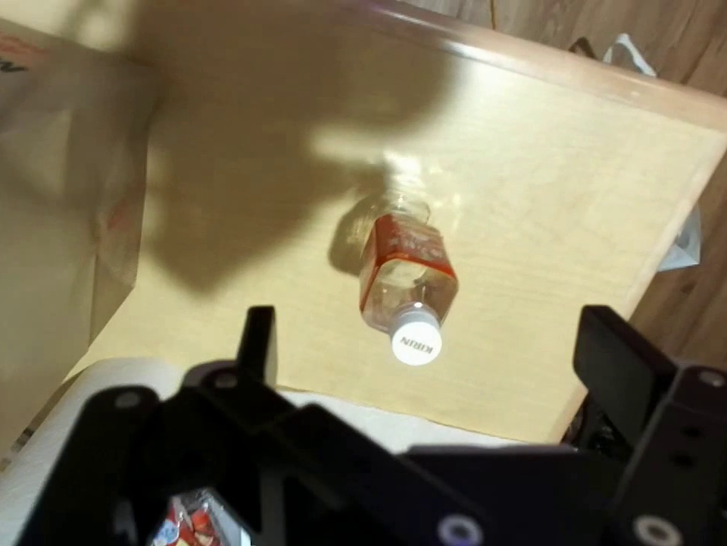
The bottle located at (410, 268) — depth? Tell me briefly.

It's roughly 37.5cm from the lens.

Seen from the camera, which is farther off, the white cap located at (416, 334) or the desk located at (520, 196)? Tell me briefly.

I'd go with the desk.

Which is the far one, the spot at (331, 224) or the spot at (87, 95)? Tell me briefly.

The spot at (331, 224) is deeper.

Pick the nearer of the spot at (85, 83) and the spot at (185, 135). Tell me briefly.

The spot at (85, 83).

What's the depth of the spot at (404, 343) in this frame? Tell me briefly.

33.8cm or so.

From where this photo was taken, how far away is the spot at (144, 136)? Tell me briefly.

47.4cm, roughly.

